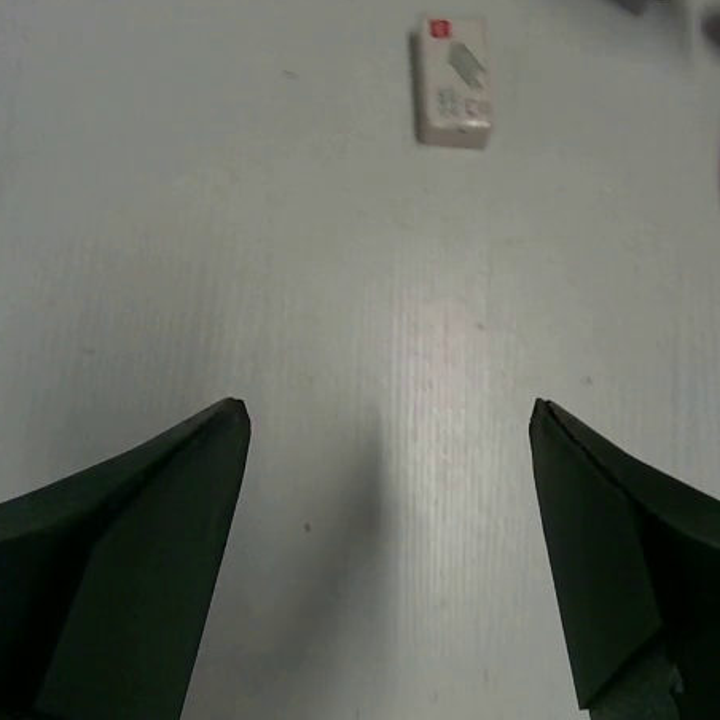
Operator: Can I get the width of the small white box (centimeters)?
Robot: 3.1 cm.
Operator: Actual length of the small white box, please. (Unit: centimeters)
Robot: 5.6 cm.
